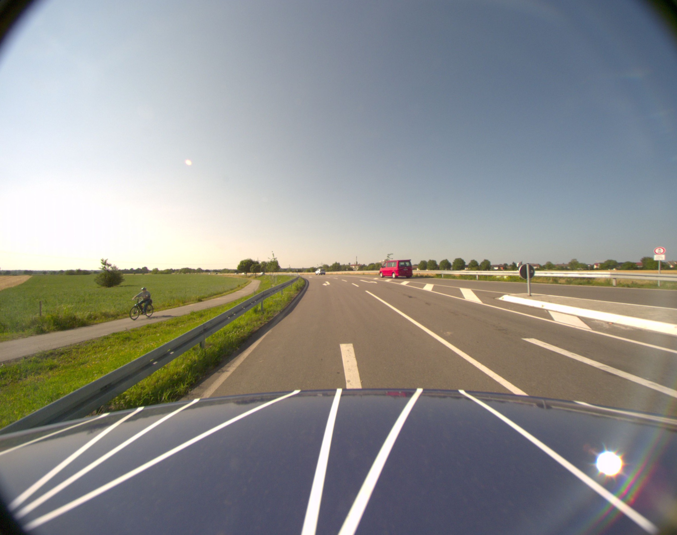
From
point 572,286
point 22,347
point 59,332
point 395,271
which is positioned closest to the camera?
point 22,347

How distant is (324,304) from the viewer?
10.6 meters

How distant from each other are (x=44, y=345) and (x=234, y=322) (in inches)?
304

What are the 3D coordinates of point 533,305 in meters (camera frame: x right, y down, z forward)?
(6.59, 1.19, 8.06)

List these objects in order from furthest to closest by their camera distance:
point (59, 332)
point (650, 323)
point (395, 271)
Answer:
point (395, 271)
point (59, 332)
point (650, 323)

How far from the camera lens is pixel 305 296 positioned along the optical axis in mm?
13513

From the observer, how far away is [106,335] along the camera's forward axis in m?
9.41

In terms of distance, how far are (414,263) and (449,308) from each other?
16167 mm

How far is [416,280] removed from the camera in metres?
21.5

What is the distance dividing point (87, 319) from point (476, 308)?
675 inches

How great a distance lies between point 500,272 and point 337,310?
15050mm

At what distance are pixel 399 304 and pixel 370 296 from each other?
9.99ft

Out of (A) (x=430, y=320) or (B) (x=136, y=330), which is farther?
(B) (x=136, y=330)

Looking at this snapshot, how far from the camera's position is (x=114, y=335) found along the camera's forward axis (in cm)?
932

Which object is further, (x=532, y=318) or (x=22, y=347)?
(x=22, y=347)

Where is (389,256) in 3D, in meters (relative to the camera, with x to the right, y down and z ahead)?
(9.65, -2.57, 45.81)

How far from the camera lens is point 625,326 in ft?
17.7

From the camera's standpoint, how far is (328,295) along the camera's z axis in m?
13.7

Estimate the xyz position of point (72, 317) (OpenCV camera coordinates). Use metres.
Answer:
(-12.61, 2.24, 11.20)

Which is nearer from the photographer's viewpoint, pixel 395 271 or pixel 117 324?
pixel 117 324

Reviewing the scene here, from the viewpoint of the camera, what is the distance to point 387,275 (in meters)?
26.6

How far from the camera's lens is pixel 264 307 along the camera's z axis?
9778 millimetres

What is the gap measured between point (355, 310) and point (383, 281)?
44.4 feet
